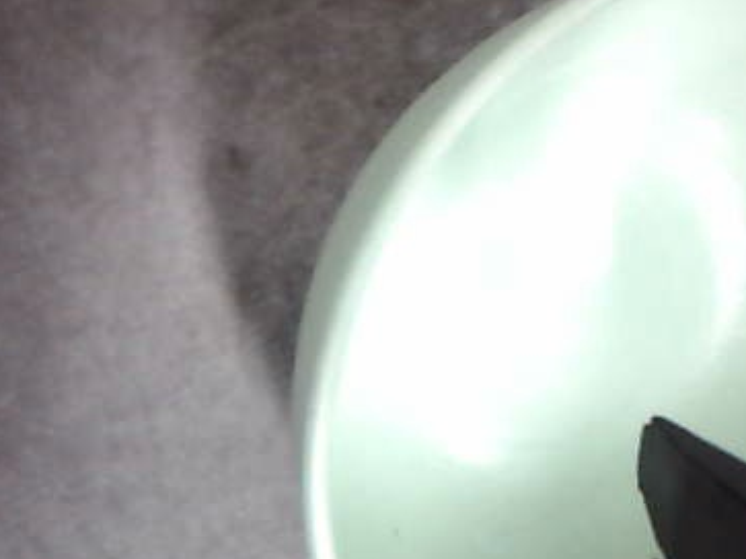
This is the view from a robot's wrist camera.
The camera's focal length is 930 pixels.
the bowl at <633, 327> distance along gripper axis ... 60 mm
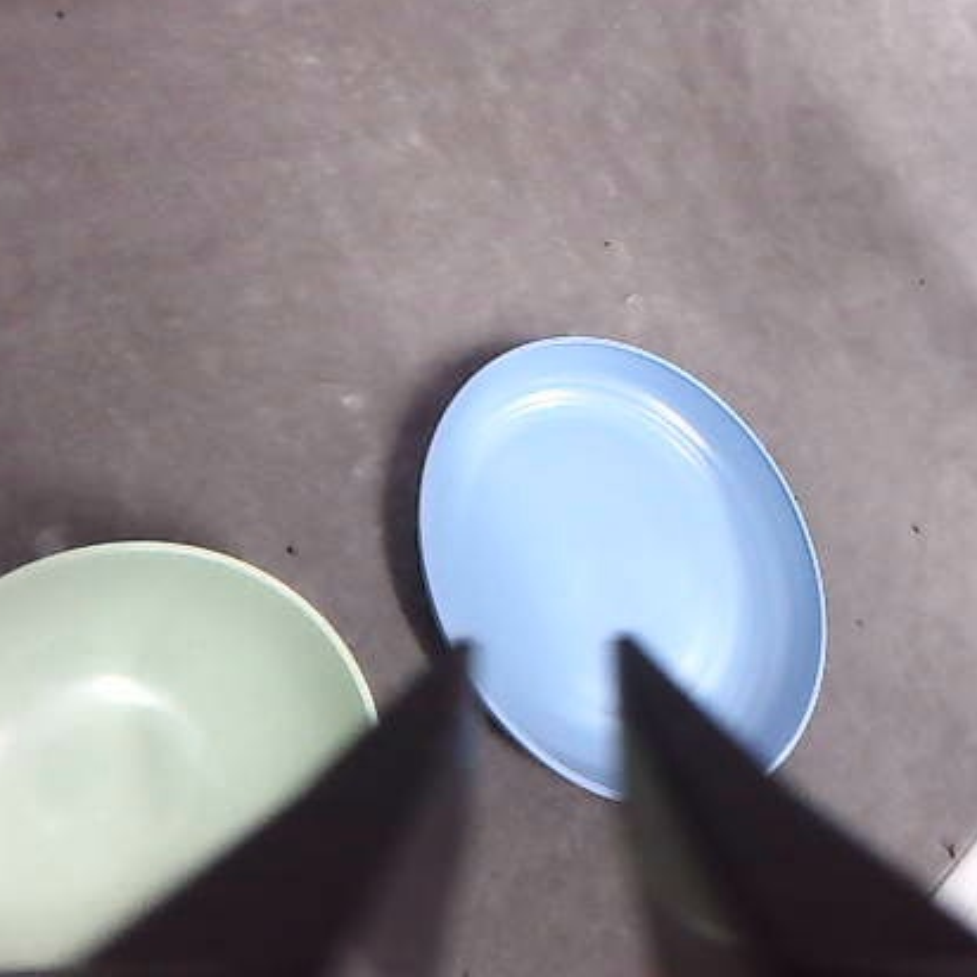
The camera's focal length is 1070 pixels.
the plate at <624, 553> distance along gripper axis ... 309 mm
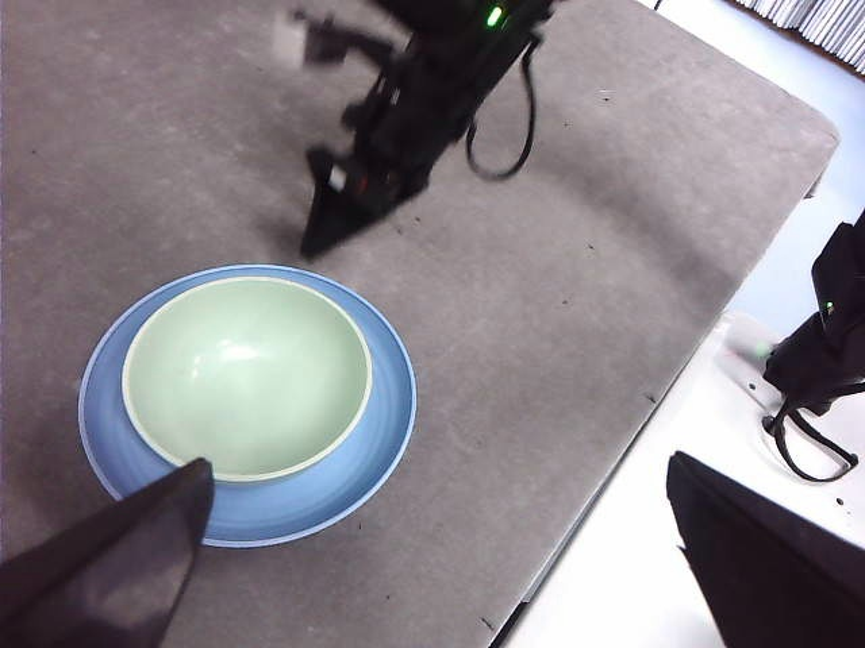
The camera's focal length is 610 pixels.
the green bowl at <246, 374> distance along gripper axis ... 231 mm
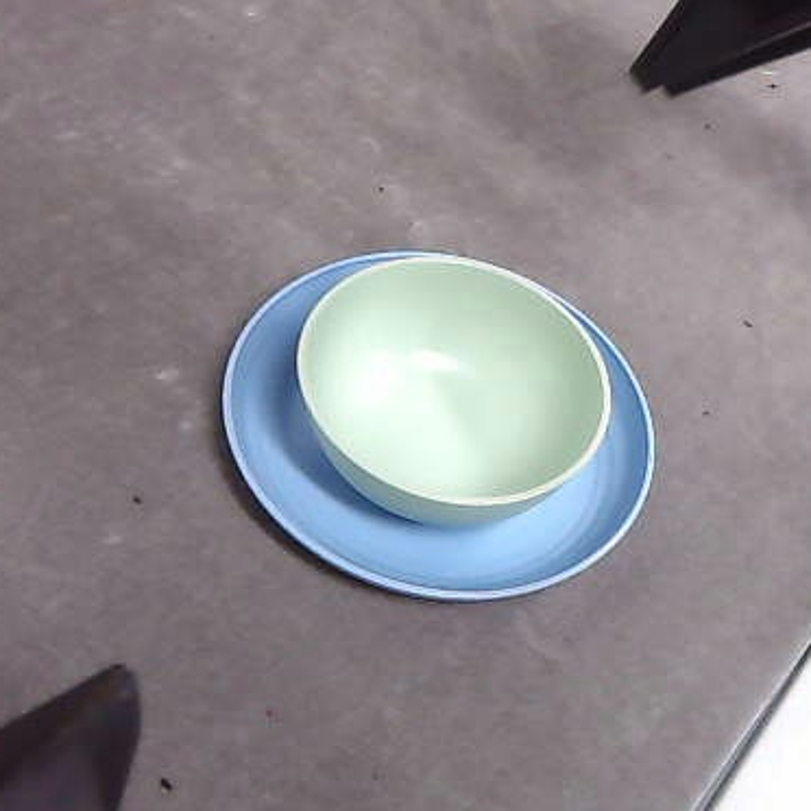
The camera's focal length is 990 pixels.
the bowl at <454, 382> distance along gripper axis ... 367 mm
